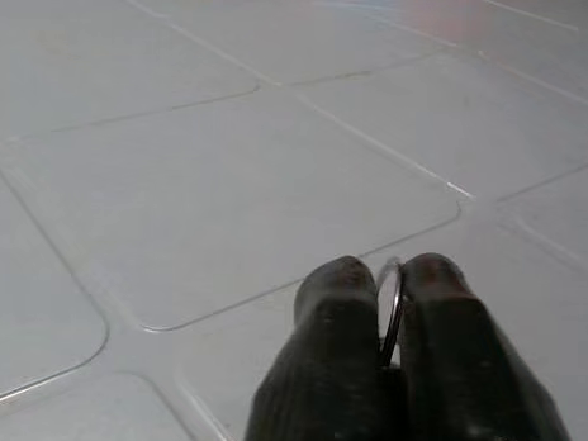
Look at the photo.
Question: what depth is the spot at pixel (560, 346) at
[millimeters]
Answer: 122 mm.

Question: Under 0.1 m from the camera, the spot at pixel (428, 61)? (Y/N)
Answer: N.

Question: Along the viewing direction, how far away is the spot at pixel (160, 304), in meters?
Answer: 0.13 m.

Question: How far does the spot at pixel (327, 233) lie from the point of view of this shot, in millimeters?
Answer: 156 mm.

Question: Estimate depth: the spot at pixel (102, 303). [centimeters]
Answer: 13 cm.

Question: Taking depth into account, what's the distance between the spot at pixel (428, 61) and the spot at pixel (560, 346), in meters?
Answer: 0.19 m.

